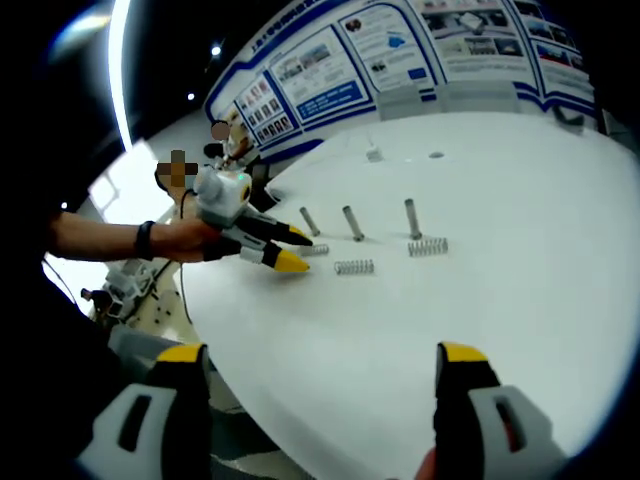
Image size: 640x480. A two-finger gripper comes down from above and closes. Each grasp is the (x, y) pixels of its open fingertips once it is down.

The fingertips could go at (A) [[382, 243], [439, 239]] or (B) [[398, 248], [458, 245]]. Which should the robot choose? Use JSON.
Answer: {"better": "B", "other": "slips"}

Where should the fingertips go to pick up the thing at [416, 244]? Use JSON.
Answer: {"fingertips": [[402, 250], [454, 246]]}

